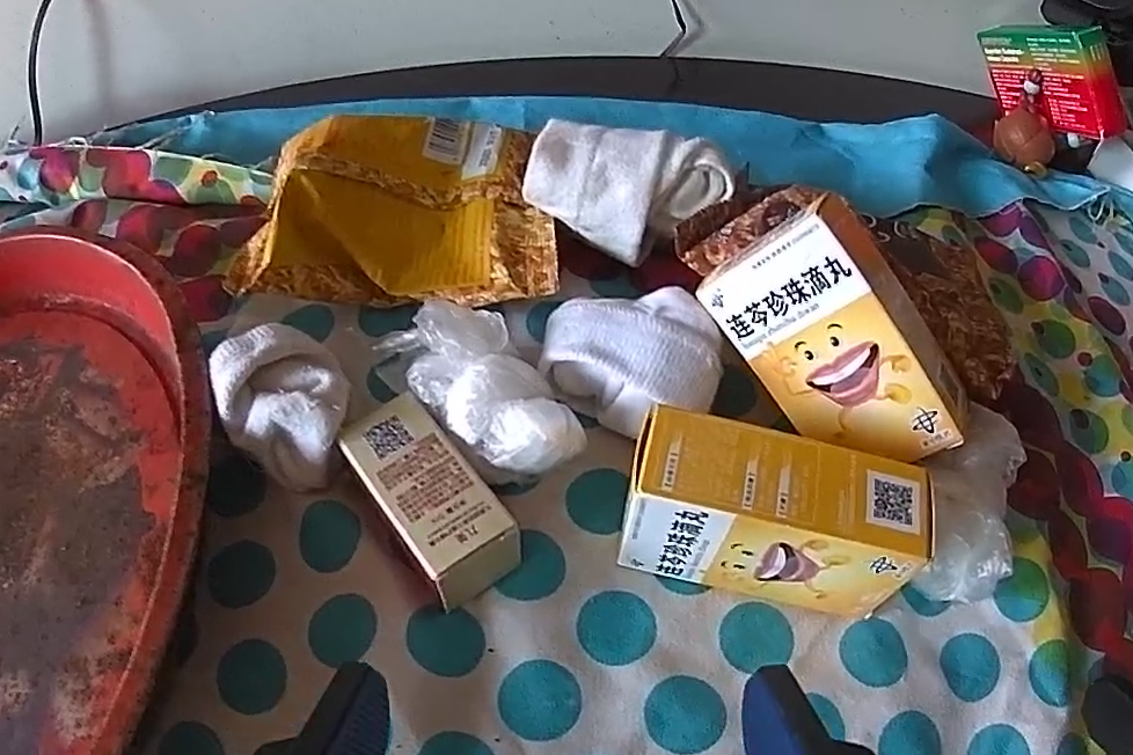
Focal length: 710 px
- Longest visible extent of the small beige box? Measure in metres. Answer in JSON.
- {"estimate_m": 0.065}
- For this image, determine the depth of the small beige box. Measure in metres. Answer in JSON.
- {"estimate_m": 0.200}
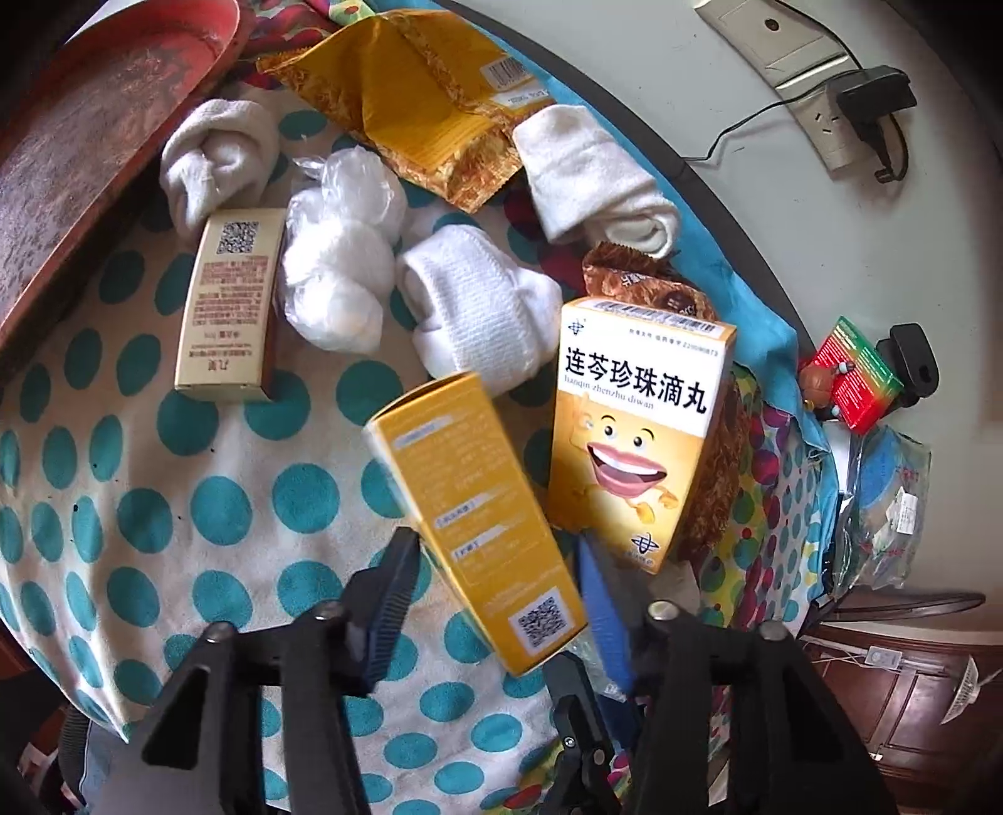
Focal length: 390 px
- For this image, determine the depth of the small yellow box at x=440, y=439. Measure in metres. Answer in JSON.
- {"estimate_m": 0.091}
